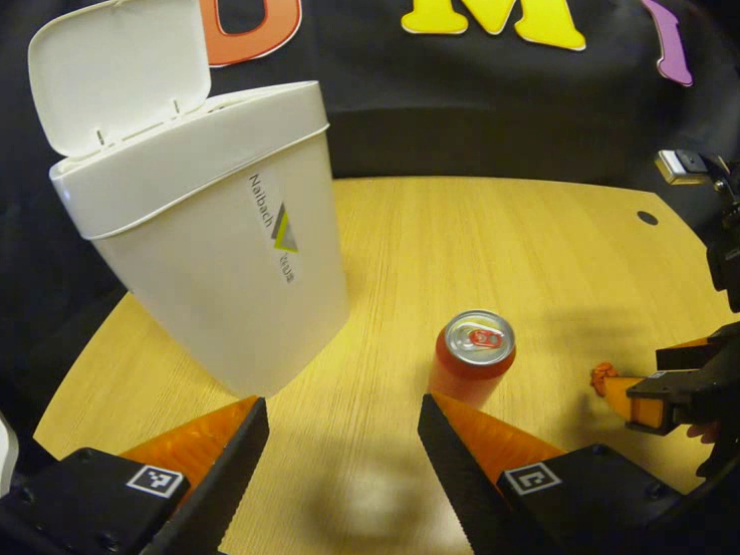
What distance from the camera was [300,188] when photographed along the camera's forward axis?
220 mm

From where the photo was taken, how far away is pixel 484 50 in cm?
37.3

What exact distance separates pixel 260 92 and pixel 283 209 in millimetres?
134

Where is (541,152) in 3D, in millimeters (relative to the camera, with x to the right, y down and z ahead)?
(338, -273, 516)

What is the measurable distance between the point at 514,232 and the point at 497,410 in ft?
1.05

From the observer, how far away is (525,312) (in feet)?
1.16

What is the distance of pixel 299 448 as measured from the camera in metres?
0.26

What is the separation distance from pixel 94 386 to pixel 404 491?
0.41 m

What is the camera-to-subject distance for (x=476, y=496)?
75 millimetres

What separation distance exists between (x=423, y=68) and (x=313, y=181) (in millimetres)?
381

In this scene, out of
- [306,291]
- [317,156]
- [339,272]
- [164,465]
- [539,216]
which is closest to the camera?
[164,465]

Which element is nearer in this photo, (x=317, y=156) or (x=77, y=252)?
(x=317, y=156)

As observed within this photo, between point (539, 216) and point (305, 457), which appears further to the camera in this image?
point (539, 216)

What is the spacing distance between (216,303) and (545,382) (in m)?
0.32

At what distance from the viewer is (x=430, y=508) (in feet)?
0.66

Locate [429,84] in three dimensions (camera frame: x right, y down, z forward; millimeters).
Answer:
(104, -361, 437)

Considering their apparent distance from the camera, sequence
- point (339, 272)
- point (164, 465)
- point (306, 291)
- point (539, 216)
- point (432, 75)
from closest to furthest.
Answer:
point (164, 465) → point (306, 291) → point (339, 272) → point (432, 75) → point (539, 216)

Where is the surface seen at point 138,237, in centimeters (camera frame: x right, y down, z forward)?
(-12.1, -2.4, 13.5)

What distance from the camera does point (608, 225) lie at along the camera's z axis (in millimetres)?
461

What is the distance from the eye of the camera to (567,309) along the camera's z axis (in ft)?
1.14

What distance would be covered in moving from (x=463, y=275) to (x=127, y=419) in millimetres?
472

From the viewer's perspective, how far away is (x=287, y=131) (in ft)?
0.60
